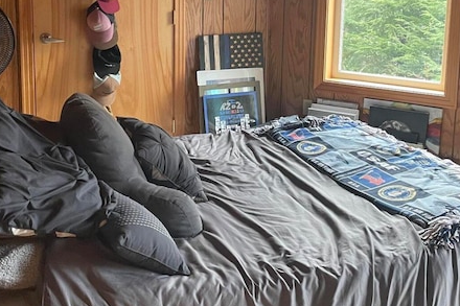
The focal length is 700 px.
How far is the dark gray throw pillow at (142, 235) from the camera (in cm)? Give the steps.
Edge pixels: (100, 219), (189, 273)
Real span ≈ 28.9 cm
Apparent span = √((189 - 100)² + (273 - 219)²) = 104 px
Depth = focal length × real span / apparent span = 700 × 28.9 / 104 = 194.5 cm
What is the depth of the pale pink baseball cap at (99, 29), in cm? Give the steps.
Edge pixels: (96, 2), (103, 50)
Real span ≈ 27.6 cm
Apparent span = √((103 - 96)² + (50 - 2)²) = 49 px
Depth = focal length × real span / apparent span = 700 × 27.6 / 49 = 394.3 cm
